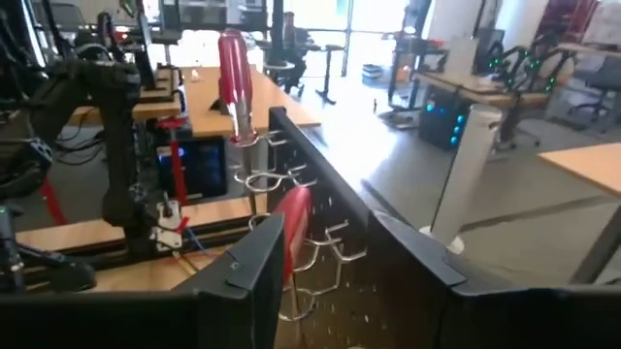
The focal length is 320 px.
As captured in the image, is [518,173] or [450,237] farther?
[518,173]

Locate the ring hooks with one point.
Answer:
(312, 254)

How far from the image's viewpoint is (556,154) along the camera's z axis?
4.970 ft

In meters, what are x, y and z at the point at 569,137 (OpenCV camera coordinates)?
(3.337, -0.435, 3.997)

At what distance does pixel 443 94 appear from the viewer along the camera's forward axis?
3306mm

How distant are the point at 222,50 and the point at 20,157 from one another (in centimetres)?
31.6

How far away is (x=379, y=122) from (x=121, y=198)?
3.745m

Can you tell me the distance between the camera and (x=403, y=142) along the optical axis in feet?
11.674

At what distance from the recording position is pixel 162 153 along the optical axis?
200.4 cm

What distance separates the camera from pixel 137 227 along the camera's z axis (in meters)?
0.659

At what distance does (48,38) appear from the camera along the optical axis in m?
2.197

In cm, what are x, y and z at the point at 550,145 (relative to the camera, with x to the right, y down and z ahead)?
(287.8, -30.0, 371.2)

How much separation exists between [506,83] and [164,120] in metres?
3.056

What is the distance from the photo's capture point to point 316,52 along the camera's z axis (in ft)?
14.551

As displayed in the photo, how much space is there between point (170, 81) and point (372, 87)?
3.295m

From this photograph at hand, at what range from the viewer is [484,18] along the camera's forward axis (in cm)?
338.5

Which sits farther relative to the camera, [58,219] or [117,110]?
[58,219]

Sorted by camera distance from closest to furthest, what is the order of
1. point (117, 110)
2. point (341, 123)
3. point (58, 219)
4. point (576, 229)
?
point (117, 110) → point (58, 219) → point (576, 229) → point (341, 123)
